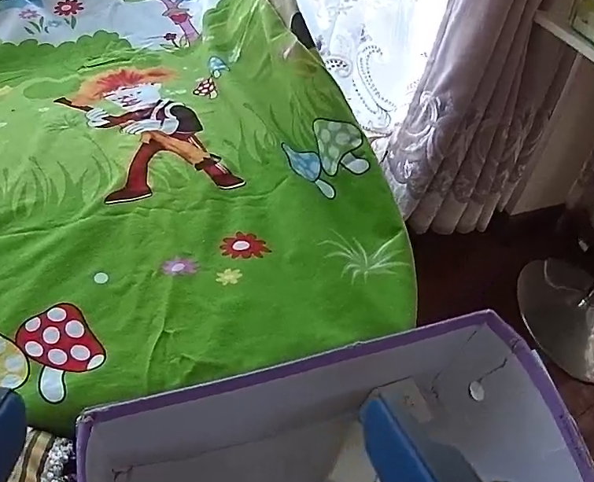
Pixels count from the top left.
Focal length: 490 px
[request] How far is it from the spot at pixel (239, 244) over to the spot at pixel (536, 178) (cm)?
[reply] Close to 120.7 cm.
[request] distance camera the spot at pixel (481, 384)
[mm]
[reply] The depth is 366 mm.
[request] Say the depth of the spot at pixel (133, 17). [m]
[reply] Estimated at 0.610 m.
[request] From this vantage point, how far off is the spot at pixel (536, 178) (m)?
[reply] About 1.285 m.
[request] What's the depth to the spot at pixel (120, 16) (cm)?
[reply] It's roughly 60.8 cm from the lens.
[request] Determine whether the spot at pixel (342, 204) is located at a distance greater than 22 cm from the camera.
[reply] yes
